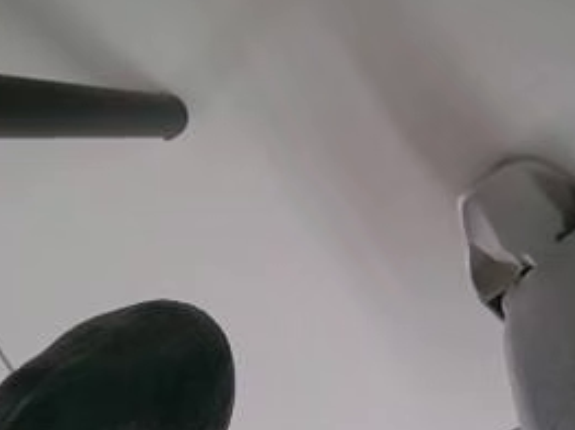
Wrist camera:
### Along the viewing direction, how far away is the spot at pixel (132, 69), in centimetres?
63.3 centimetres.

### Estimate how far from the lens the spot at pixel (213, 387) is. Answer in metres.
0.095 metres.

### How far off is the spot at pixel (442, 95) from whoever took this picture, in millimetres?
594 millimetres.

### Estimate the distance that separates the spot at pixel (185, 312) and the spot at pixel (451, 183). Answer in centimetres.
52.3 centimetres.

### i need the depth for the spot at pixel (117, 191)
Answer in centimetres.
64.3 centimetres.

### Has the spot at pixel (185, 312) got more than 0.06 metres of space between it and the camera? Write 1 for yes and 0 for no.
1

